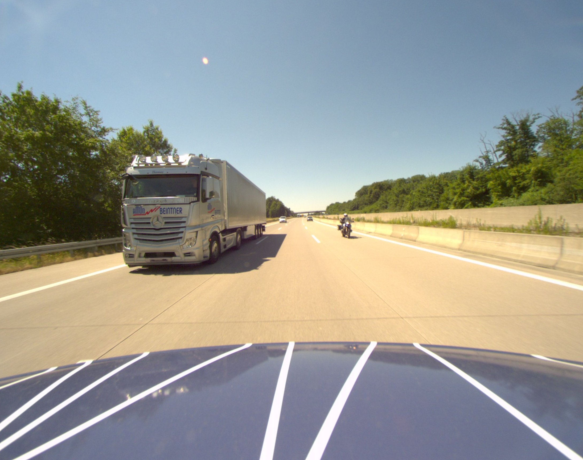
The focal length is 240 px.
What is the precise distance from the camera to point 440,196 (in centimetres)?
5286

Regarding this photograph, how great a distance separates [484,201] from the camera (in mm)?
40505

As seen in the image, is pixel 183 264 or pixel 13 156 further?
pixel 13 156

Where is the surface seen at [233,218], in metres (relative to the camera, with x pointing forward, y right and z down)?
(10.91, -2.64, -0.52)

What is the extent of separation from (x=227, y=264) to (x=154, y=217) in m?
2.95

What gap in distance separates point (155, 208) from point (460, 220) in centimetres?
1450

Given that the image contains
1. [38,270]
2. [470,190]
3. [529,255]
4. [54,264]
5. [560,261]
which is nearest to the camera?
[560,261]

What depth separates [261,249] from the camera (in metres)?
12.8

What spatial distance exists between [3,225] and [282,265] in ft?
47.3

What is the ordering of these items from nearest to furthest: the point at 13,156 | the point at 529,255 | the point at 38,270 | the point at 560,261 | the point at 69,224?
1. the point at 560,261
2. the point at 529,255
3. the point at 38,270
4. the point at 13,156
5. the point at 69,224

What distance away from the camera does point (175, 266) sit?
24.3 feet

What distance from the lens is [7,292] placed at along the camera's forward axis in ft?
20.3

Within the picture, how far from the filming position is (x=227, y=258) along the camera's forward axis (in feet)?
33.9

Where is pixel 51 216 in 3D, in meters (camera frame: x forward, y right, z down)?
(14.02, -13.92, -0.81)

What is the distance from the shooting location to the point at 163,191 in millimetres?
8441

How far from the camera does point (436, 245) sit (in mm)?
11221

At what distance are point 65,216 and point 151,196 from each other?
10.6 m

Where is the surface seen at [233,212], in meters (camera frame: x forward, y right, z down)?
(10.93, -2.64, -0.78)

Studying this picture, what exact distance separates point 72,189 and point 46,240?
3.31 metres

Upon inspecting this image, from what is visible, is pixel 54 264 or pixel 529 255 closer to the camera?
pixel 529 255

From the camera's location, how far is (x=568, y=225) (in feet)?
26.1

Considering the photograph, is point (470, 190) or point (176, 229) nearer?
point (176, 229)

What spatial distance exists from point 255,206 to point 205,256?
8892 millimetres
